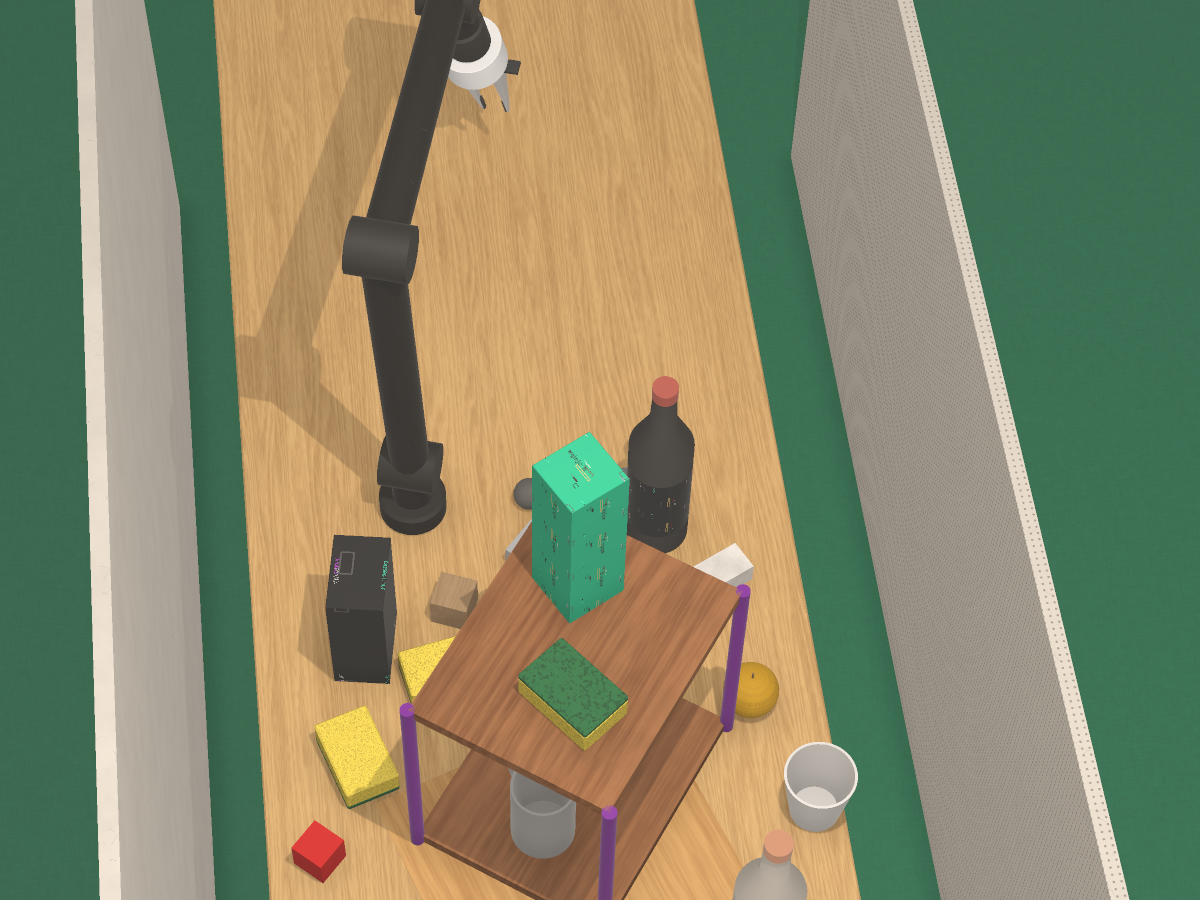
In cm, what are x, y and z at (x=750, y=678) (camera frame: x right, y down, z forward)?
(17.2, 26.1, 320.1)

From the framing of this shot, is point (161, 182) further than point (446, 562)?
Yes

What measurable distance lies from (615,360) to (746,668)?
492 mm

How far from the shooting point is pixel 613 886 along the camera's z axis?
3.10 m

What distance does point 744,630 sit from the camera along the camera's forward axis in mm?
3032

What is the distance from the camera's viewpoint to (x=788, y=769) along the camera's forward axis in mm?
3121

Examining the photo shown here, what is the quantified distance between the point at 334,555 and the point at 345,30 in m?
0.94

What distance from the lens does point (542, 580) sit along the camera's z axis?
2948 millimetres

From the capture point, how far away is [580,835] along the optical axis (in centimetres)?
313.8

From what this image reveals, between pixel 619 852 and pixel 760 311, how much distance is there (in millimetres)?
1573

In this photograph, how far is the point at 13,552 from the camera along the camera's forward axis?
4259mm

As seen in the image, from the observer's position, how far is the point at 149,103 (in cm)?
410.8

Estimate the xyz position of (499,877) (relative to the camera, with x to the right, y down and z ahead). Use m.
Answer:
(-0.112, 0.475, 3.114)

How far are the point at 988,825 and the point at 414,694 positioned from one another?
0.84 metres

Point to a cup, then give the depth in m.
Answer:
(819,784), 3.186 m

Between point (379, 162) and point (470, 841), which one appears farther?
point (379, 162)

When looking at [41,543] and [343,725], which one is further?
[41,543]

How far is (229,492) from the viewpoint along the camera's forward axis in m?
4.32
